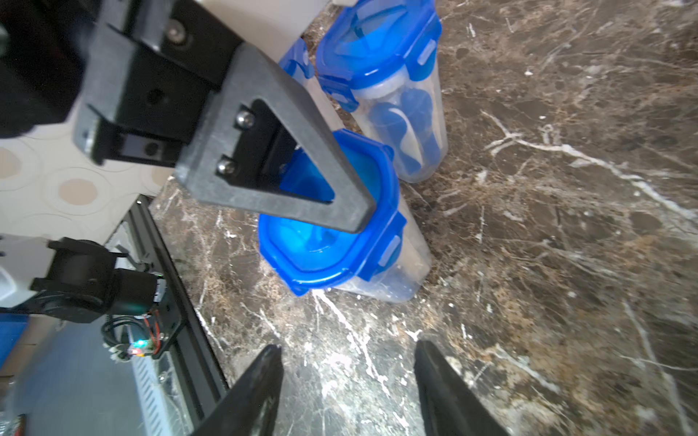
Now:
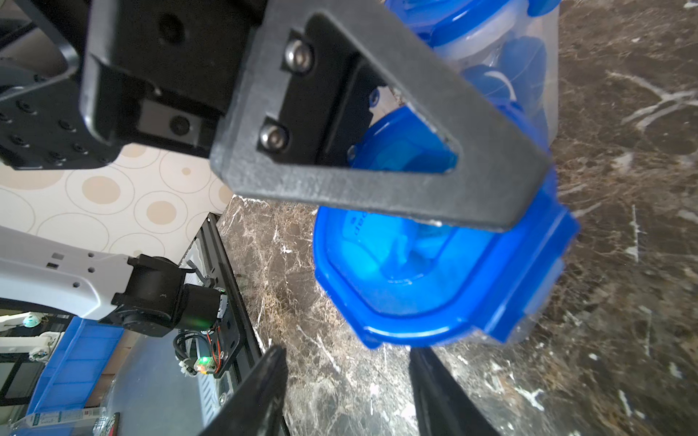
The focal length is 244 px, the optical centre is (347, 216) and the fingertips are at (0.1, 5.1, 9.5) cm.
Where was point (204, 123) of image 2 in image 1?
[168, 145]
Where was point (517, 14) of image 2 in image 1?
[404, 77]
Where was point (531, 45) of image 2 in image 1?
[420, 94]
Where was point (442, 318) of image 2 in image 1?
[336, 269]
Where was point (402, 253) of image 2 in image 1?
[319, 234]
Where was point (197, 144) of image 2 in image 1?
[161, 159]
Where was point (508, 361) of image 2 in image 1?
[403, 313]
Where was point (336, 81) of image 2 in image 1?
[270, 132]
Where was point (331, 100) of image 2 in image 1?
[267, 142]
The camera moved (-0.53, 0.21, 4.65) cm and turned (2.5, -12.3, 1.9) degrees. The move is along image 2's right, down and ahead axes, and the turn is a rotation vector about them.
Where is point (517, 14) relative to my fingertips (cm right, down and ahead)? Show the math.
Match in image 1: (404, 77)
Lens distortion: small
Corrected for the turn = (404, 77) rotated by (-2.5, 12.3, -1.9) degrees = (456, 78)
Disparity in y = 78 - 14 = 64 px
Pixels from centre = 78 - 216 = -138 px
Depth = (focal length · move down - pixels from centre · move ahead) / disparity = (244 · 0.21 - (-138) · 4.65) / 64 = (51.24 - (-641.7)) / 64 = 692.94 / 64 = 10.8 cm
Right of the camera ≈ 7.5 cm
Down from the camera ≈ -8.4 cm
From the fingertips = (right, down, depth) - fingertips = (7.5, -8.4, 10.8) - (0.1, 5.1, 9.5) = (7.4, -13.5, 1.3) cm
Is that point where the fingertips would close? no
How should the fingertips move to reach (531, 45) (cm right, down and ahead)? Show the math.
Match in image 1: (420, 94)
Lens distortion: small
Corrected for the turn = (420, 94) rotated by (-2.5, 12.3, -1.9) degrees = (475, 93)
Disparity in x = 475 - 531 = -56 px
Pixels from centre = 475 - 347 = 128 px
Depth = (focal length · move right - pixels from centre · move ahead) / disparity = (244 · (-0.53) - 128 · 4.65) / (-56) = (-129.32 - 595.2) / (-56) = -724.52 / (-56) = 12.9 cm
Right of the camera ≈ 9.7 cm
Down from the camera ≈ -8.5 cm
From the fingertips = (right, down, depth) - fingertips = (9.7, -8.5, 12.9) - (0.1, 5.1, 9.5) = (9.6, -13.6, 3.4) cm
Is that point where the fingertips would close? no
